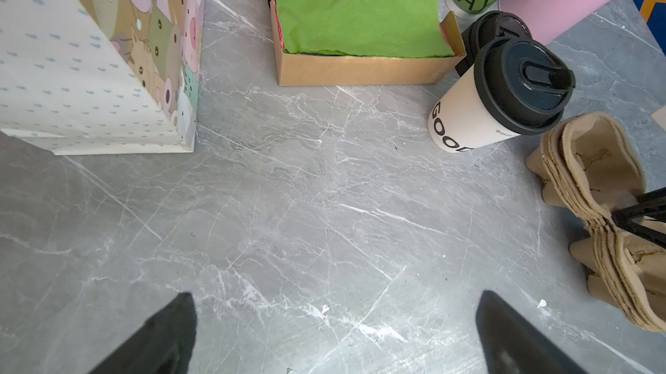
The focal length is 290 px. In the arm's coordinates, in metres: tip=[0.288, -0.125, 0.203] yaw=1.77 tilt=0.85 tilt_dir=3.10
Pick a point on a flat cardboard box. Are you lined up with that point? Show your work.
Flat cardboard box: pixel (360, 72)
Spot straight below the gripper: (288, 274)
Error right in the image ≈ 0.064 m
Error up in the image ≈ 0.190 m
Image right, in the arm's axes = (cos(yaw), sin(yaw)) = (cos(1.77), sin(1.77)) = (-0.198, 0.980)
Image up, in the arm's axes = (-sin(yaw), cos(yaw)) = (-0.980, -0.198)
Move = error right × image right + error up × image up = 0.064 × (-0.198, 0.980) + 0.190 × (-0.980, -0.198) = (-0.199, 0.025) m
New position = tip + move = (0.288, -0.125) + (-0.199, 0.025) = (0.089, -0.100) m
Distance to move = √((-0.199)² + 0.025²) = 0.201 m
Lined up (within 0.02 m)? 0.201 ≥ 0.02, so no
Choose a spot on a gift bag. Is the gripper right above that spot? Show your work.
Gift bag: pixel (48, 46)
Spot straight below the gripper: (288, 274)
Error right in the image ≈ -0.123 m
Error up in the image ≈ 0.096 m
Image right, in the arm's axes = (cos(yaw), sin(yaw)) = (cos(1.77), sin(1.77)) = (-0.198, 0.980)
Image up, in the arm's axes = (-sin(yaw), cos(yaw)) = (-0.980, -0.198)
Move = error right × image right + error up × image up = -0.123 × (-0.198, 0.980) + 0.096 × (-0.980, -0.198) = (-0.070, -0.140) m
New position = tip + move = (0.288, -0.125) + (-0.070, -0.140) = (0.218, -0.265) m
Distance to move = √((-0.070)² + (-0.140)²) = 0.157 m
Lined up (within 0.02 m)? 0.157 ≥ 0.02, so no
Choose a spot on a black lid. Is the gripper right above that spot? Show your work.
Black lid: pixel (523, 87)
Spot straight below the gripper: (288, 274)
Error right in the image ≈ 0.176 m
Error up in the image ≈ 0.138 m
Image right, in the arm's axes = (cos(yaw), sin(yaw)) = (cos(1.77), sin(1.77)) = (-0.198, 0.980)
Image up, in the arm's axes = (-sin(yaw), cos(yaw)) = (-0.980, -0.198)
Move = error right × image right + error up × image up = 0.176 × (-0.198, 0.980) + 0.138 × (-0.980, -0.198) = (-0.170, 0.145) m
New position = tip + move = (0.288, -0.125) + (-0.170, 0.145) = (0.118, 0.020) m
Distance to move = √((-0.170)² + 0.145²) = 0.223 m
Lined up (within 0.02 m)? 0.223 ≥ 0.02, so no
